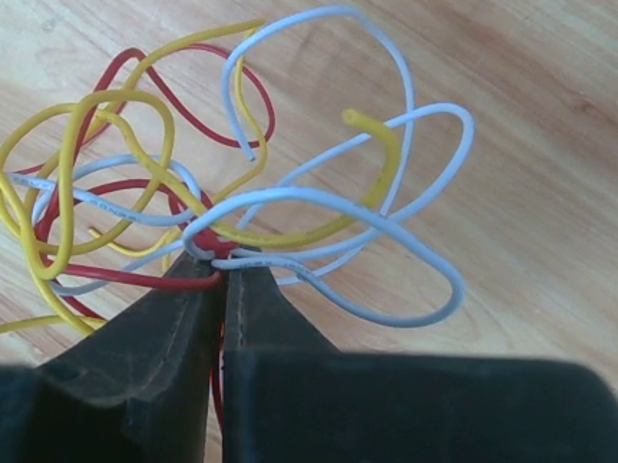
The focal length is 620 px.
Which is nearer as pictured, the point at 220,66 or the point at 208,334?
the point at 208,334

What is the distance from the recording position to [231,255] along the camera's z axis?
0.129 metres

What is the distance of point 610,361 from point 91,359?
0.186 m

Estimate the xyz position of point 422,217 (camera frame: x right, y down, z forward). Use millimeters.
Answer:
(37, -5, 209)

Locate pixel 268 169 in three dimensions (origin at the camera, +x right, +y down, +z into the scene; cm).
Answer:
(-1.4, -2.2, 21.3)

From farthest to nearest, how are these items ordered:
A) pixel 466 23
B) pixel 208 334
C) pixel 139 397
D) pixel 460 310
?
pixel 460 310, pixel 466 23, pixel 208 334, pixel 139 397

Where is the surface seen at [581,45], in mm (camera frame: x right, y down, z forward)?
(78, -54, 183)

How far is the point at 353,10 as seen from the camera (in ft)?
0.618

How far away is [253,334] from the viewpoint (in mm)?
90

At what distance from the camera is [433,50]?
0.624 feet

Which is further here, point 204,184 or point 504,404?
point 204,184

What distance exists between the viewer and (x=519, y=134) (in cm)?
19.5

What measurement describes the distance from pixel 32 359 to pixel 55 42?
138 mm

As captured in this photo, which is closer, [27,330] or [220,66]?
[220,66]

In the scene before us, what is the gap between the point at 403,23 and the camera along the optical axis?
189 mm

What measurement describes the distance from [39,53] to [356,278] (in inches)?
5.57

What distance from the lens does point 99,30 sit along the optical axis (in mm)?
206

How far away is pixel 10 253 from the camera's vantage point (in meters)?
0.246

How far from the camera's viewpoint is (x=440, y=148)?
0.657ft

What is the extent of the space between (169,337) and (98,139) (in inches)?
6.00

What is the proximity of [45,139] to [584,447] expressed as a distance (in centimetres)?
22.8

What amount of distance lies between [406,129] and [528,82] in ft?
0.124

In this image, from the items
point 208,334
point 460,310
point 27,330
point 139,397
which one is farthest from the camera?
point 27,330
